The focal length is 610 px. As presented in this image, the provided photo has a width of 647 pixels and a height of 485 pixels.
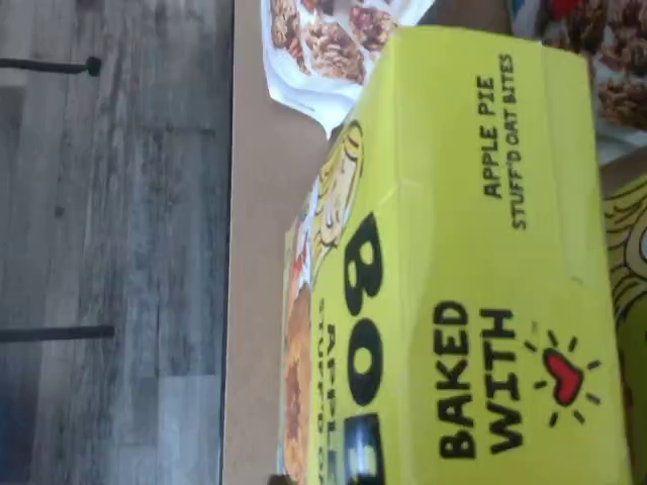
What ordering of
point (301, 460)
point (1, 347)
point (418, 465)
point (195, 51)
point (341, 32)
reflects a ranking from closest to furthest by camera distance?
point (418, 465) < point (301, 460) < point (341, 32) < point (1, 347) < point (195, 51)

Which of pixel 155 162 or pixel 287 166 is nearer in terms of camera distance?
pixel 287 166

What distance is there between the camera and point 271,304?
0.882 feet

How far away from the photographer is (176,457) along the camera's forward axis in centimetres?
92.0

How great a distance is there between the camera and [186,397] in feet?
3.11

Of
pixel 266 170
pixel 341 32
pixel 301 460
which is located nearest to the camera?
pixel 301 460

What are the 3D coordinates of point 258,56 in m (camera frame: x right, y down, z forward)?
(-0.037, -0.098, 0.304)

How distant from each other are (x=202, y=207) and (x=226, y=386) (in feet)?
2.69

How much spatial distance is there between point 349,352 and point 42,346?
0.92 m

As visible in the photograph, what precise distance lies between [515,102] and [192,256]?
92.4 centimetres

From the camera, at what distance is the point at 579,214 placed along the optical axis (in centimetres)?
12.9

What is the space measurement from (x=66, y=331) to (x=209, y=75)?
51.5cm

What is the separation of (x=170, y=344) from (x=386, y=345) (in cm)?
89.5

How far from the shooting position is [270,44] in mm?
279

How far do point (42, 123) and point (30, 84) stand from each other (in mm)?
80

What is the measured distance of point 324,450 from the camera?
0.16m

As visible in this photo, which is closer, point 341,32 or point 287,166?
point 341,32

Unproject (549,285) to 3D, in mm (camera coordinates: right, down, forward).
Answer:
(44, 6, 123)

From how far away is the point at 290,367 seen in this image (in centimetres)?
22.0

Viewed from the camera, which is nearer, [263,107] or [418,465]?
[418,465]

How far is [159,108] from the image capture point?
42.72 inches

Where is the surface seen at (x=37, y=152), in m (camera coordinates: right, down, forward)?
(-0.491, -0.170, 1.026)

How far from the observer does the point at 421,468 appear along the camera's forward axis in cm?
11.0
